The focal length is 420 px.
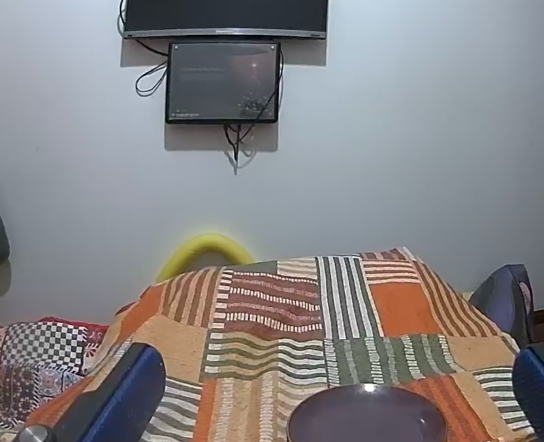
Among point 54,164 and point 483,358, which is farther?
point 54,164

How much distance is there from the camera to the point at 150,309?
29.93 inches

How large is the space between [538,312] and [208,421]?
2.006 m

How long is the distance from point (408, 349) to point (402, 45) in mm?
1272

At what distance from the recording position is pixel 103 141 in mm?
1462

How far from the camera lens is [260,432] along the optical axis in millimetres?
463

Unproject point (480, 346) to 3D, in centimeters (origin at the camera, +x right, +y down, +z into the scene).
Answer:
(36.8, 22.9, 66.0)

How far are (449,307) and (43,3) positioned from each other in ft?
5.702

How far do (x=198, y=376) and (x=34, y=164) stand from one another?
127.0cm

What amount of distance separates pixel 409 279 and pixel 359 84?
916 mm

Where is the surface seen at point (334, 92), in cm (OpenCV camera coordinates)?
(22.6, -48.6, 151.2)

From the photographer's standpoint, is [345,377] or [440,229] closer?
[345,377]

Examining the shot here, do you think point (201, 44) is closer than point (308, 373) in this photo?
No

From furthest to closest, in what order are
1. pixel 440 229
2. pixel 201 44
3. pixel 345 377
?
pixel 440 229 → pixel 201 44 → pixel 345 377

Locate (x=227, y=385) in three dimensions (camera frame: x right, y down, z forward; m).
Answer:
(-0.072, 0.240, 0.584)

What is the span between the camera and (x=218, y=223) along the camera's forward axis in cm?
157.2

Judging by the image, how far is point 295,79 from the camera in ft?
4.887

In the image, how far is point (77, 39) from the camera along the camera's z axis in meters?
1.368

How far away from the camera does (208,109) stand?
4.593 ft

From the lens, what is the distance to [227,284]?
0.794m

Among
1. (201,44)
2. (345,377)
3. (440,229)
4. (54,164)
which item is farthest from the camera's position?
(440,229)

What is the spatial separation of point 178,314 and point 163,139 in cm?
93.8

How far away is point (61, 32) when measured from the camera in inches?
53.26
